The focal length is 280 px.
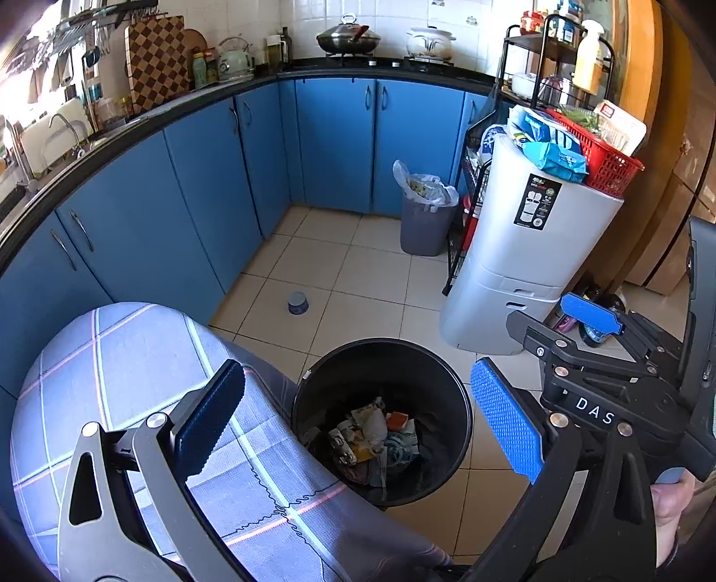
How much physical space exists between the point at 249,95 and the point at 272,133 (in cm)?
26.0

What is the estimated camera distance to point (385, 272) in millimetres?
1201

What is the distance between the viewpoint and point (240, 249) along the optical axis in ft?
3.571

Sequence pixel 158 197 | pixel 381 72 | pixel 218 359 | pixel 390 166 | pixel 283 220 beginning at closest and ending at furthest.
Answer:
1. pixel 218 359
2. pixel 158 197
3. pixel 381 72
4. pixel 390 166
5. pixel 283 220

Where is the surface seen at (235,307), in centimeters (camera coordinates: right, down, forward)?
(-49.5, 7.8, 104.6)

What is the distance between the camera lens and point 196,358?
26.2cm

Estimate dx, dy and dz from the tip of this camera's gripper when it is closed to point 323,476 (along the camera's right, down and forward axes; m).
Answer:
(-0.029, 0.130, 0.069)

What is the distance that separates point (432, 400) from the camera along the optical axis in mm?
410

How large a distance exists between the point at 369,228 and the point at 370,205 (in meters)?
0.128

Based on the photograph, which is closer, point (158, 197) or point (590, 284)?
point (158, 197)

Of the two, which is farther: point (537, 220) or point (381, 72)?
point (381, 72)

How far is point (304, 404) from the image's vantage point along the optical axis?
34.0cm

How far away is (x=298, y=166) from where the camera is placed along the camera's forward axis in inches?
51.51

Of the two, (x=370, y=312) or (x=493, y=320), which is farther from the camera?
(x=370, y=312)

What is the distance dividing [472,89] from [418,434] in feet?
3.973

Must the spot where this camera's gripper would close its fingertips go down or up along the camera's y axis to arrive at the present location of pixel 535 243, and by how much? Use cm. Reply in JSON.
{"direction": "up", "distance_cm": 14.3}

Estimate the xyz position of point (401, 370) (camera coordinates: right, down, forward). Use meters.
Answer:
(0.069, 0.127, 0.412)

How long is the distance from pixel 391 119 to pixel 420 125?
13.0cm

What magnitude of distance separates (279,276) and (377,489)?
3.106ft

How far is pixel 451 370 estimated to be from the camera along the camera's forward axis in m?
0.333

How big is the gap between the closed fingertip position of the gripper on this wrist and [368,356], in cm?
26.3

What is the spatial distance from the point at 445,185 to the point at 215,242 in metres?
1.028

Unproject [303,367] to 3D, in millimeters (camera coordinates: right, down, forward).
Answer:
(-182, 268, 897)

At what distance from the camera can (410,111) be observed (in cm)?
98.9

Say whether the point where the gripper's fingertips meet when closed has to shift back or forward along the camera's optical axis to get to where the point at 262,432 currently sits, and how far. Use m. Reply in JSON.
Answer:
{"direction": "forward", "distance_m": 0.088}

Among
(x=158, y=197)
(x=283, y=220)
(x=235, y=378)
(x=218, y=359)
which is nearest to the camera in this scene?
(x=235, y=378)

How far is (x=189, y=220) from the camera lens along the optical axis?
745mm
